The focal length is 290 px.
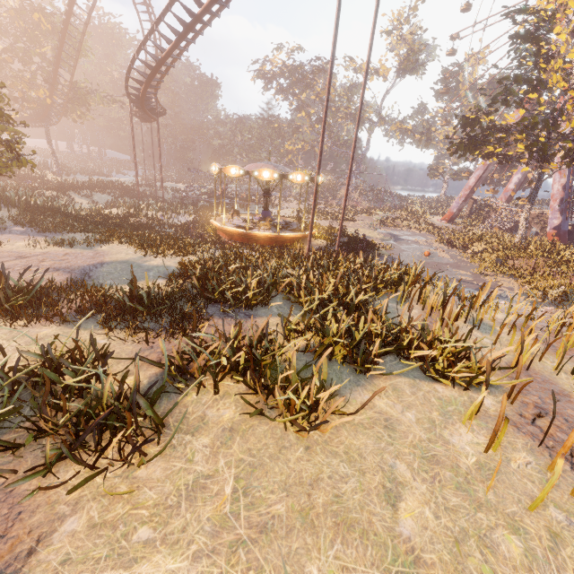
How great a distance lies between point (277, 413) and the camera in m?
5.06

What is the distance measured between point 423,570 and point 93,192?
38.0m

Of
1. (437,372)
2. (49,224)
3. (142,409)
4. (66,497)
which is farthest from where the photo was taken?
(49,224)

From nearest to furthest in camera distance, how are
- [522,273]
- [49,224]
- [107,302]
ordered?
1. [107,302]
2. [49,224]
3. [522,273]

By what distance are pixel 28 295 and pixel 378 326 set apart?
907cm

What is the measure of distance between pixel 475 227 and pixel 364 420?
139ft

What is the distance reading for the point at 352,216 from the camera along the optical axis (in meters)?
39.5

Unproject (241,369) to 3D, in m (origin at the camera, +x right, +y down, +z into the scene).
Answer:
(-0.88, 1.59, 5.57)

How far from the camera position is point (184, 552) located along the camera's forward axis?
3.14 m

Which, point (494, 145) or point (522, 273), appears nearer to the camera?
point (522, 273)

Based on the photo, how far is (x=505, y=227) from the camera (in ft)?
125

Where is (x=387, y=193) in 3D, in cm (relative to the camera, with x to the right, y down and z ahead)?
(2230, -2072, 6344)

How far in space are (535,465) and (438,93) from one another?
8313 centimetres

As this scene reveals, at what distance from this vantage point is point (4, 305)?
6.77 meters

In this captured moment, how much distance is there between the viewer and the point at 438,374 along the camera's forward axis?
628 cm

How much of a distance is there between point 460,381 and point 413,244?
986 inches

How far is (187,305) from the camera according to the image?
845cm

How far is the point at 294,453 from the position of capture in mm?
4391

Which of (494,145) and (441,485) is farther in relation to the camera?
(494,145)

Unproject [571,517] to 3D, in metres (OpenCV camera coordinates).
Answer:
(3.89, 3.15, 3.92)

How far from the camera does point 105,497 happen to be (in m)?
3.58

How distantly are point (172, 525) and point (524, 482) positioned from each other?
5.00 m

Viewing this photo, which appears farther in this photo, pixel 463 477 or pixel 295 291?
pixel 295 291
